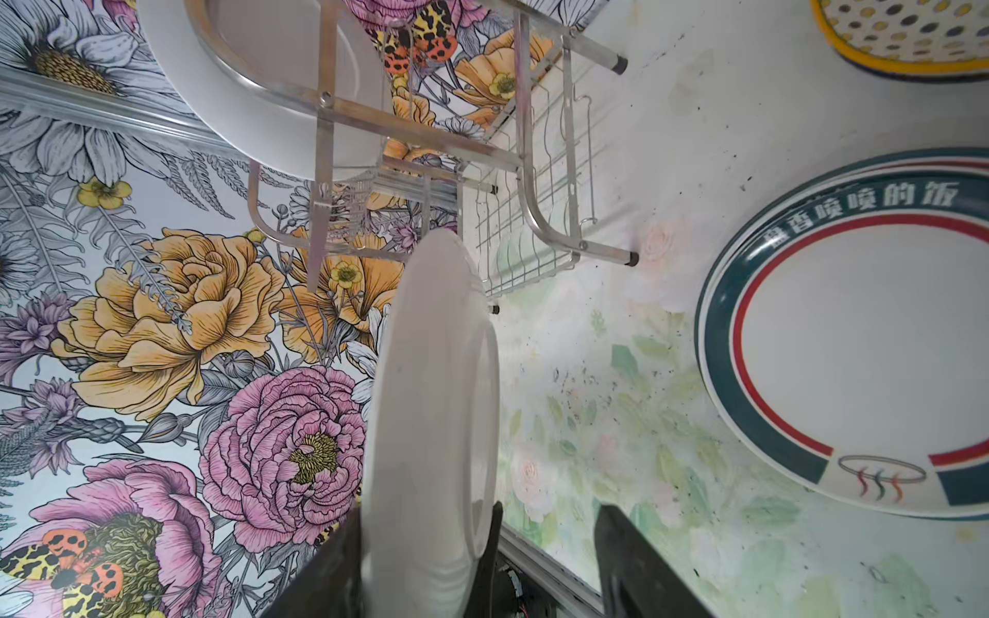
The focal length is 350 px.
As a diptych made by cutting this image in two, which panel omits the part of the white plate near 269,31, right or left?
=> Right
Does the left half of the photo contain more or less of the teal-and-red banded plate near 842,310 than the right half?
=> Less
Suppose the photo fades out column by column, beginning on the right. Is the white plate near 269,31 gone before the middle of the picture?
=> No
